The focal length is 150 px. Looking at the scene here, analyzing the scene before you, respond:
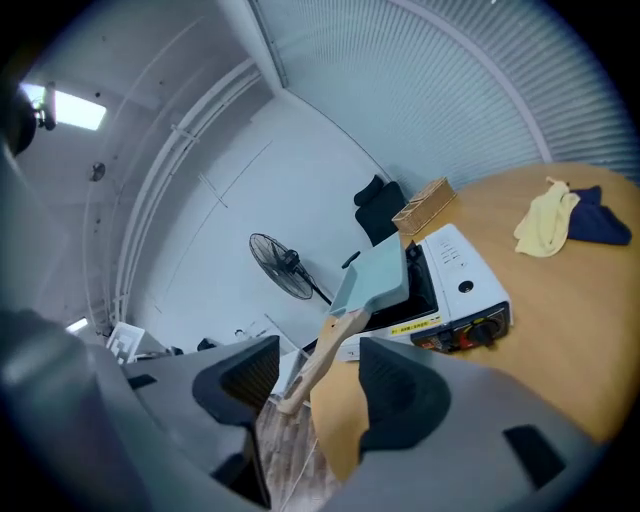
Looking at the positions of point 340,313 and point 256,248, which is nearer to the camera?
point 340,313

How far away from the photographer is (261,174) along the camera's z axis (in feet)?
4.664

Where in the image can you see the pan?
[375,275]

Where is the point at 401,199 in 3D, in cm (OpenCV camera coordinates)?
(62.5, -46.8, 104.2)

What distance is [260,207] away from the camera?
1489 mm

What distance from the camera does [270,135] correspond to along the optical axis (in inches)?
52.20

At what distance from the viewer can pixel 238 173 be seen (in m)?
1.431

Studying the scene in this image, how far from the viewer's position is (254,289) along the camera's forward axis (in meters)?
1.664

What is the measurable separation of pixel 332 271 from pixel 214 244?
1.438 meters

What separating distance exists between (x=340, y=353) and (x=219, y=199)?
193.5 cm

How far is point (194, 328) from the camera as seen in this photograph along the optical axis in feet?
6.146

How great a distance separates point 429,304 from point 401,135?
928mm

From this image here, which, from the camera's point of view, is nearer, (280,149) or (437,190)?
(437,190)

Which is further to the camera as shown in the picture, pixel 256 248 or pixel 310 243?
pixel 310 243

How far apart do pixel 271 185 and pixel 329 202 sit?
0.636 metres

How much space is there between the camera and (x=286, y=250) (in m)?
1.028

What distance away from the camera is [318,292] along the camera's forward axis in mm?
1345

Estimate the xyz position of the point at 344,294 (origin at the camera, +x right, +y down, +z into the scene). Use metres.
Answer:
(0.052, 0.076, 0.323)
